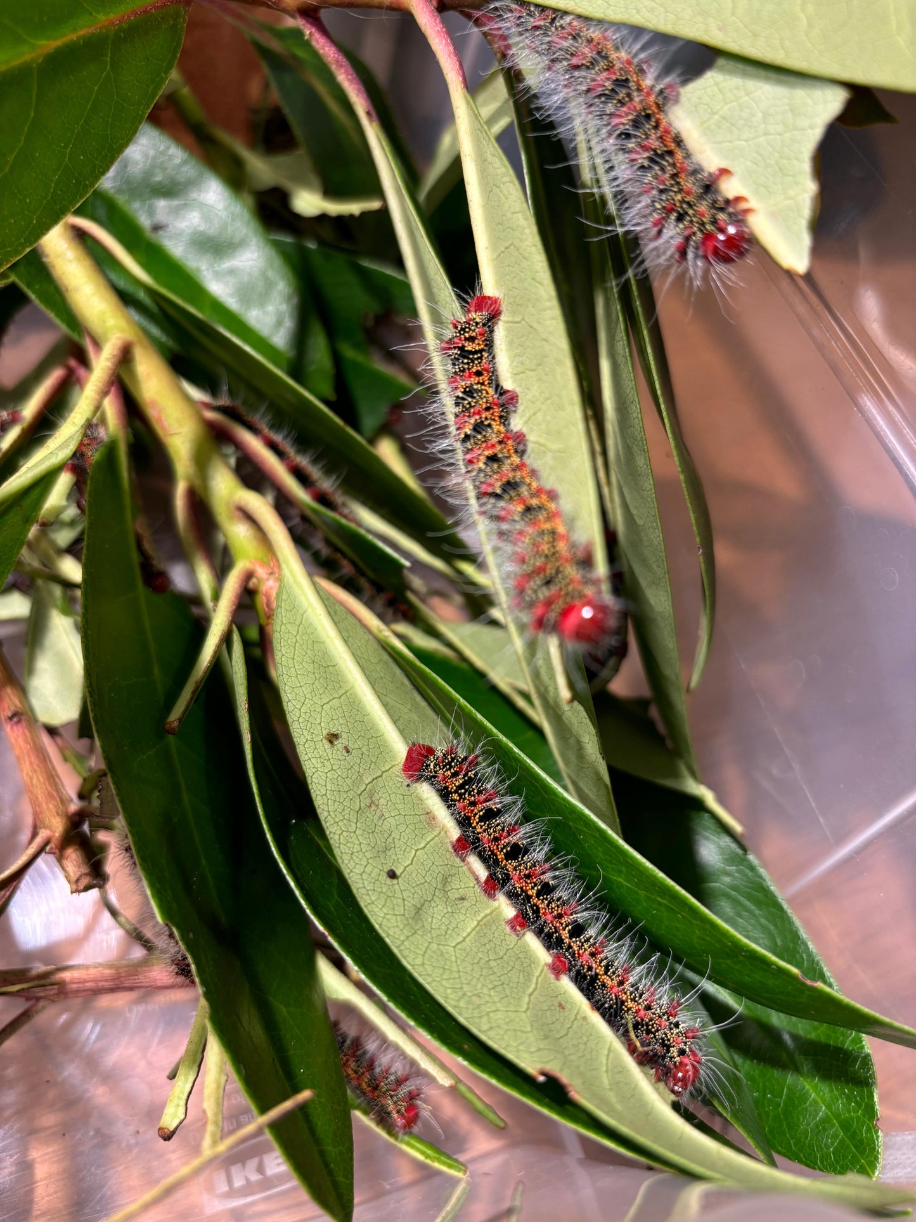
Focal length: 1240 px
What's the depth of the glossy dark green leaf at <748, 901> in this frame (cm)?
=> 16.4 cm
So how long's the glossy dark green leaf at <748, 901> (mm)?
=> 91 mm
